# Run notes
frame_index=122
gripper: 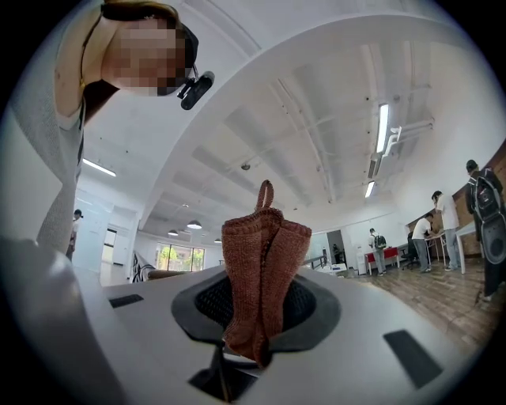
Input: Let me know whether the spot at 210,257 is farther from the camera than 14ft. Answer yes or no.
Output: Yes.
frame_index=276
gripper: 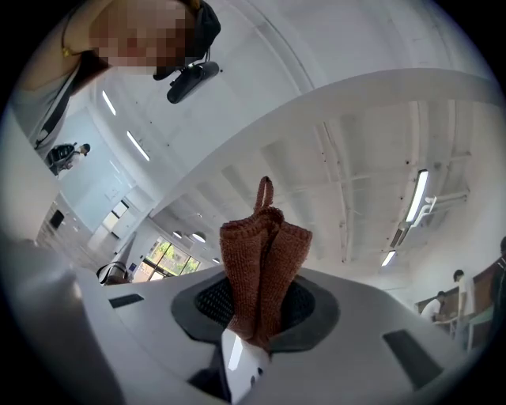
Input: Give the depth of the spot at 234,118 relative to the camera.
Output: 7.5ft.
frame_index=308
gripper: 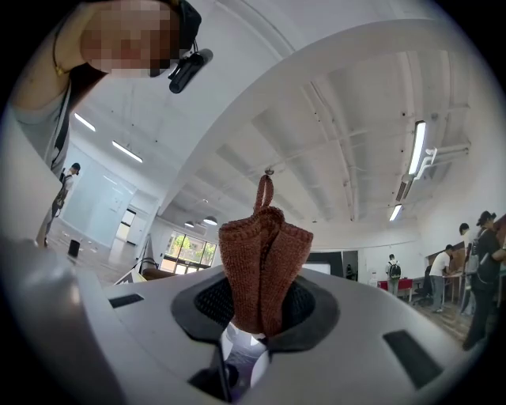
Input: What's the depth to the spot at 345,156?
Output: 7.6ft.
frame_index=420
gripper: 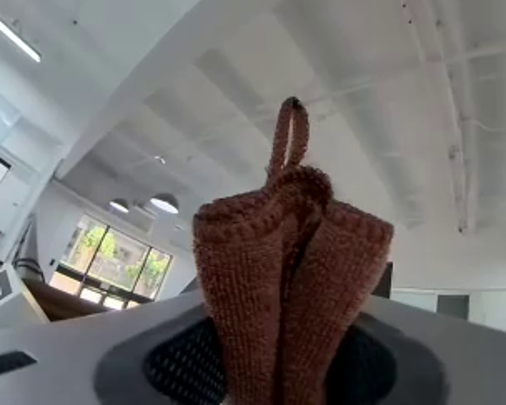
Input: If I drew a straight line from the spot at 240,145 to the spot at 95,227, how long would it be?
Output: 20.1ft.
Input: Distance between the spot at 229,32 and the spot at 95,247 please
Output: 28.6ft.
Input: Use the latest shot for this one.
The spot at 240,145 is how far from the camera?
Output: 15.2ft.
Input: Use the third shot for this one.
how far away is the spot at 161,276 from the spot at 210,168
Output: 13.4ft.
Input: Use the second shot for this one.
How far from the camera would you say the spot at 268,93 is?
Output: 5.6ft.
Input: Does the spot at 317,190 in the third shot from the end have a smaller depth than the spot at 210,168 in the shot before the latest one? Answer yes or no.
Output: Yes.
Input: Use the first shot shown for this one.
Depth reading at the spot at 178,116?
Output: 6.9ft.
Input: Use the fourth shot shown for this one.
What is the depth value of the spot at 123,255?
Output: 27.4ft.
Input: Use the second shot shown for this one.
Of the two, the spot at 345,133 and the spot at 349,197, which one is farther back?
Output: The spot at 349,197.
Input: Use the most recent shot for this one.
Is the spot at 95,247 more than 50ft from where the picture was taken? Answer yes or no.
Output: No.
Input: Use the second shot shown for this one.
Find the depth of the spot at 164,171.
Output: 14.5ft.
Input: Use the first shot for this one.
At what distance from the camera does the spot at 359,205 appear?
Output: 14.9ft.
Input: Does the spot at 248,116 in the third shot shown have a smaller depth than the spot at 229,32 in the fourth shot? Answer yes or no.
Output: Yes.
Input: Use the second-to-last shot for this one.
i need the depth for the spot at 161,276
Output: 1.3ft.
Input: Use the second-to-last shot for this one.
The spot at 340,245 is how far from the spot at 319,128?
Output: 17.3ft.
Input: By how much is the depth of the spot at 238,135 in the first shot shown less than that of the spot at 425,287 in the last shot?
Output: 7.7ft.
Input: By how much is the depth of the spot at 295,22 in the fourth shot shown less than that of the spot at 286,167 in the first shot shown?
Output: 4.4ft.
